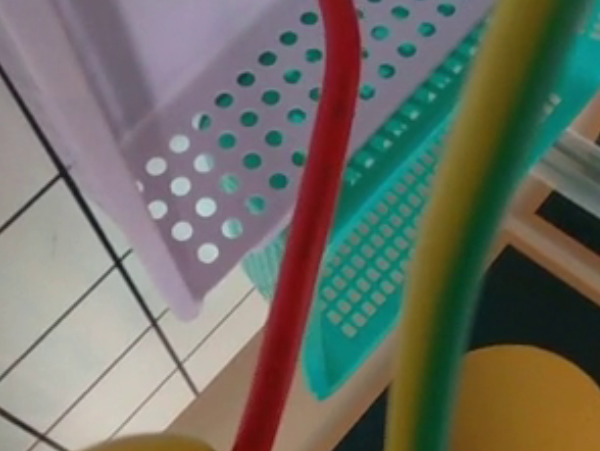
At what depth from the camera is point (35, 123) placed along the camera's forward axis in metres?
0.305

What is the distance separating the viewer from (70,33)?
29.0 centimetres

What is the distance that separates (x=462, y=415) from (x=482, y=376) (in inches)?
1.65

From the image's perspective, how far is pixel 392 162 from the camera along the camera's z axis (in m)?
0.354

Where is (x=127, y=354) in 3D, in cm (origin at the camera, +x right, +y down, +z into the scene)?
(-11.2, 8.3, 51.4)

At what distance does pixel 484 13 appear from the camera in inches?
15.11

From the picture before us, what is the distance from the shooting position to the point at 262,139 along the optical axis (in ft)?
1.171

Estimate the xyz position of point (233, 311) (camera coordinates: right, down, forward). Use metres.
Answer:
(-0.053, 0.067, 0.629)

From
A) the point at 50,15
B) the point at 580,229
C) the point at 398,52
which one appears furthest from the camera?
the point at 580,229

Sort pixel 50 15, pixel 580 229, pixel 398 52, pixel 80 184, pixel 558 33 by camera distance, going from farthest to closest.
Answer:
pixel 580 229, pixel 398 52, pixel 80 184, pixel 50 15, pixel 558 33

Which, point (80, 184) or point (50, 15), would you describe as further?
point (80, 184)

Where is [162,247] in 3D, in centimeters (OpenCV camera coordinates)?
(-4.6, 0.7, 26.5)

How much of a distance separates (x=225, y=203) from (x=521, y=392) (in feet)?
1.625

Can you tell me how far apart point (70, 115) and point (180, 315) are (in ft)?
0.467

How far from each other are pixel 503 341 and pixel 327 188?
0.727m

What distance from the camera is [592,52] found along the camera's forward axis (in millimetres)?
627

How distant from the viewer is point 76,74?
176mm

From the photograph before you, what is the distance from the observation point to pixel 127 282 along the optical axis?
45.2 centimetres

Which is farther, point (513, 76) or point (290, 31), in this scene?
point (290, 31)

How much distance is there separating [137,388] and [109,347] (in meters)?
0.091

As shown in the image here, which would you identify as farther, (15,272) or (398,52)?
(398,52)

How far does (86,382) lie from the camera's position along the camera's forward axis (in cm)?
49.3

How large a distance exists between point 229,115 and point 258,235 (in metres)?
0.060
